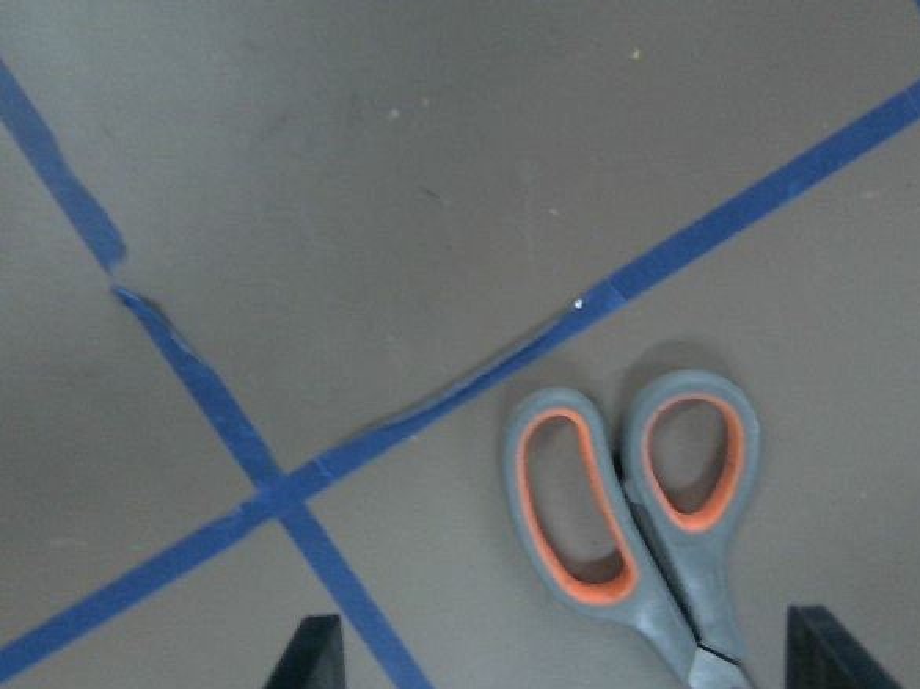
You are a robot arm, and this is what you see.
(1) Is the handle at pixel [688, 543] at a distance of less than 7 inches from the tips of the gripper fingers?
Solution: Yes.
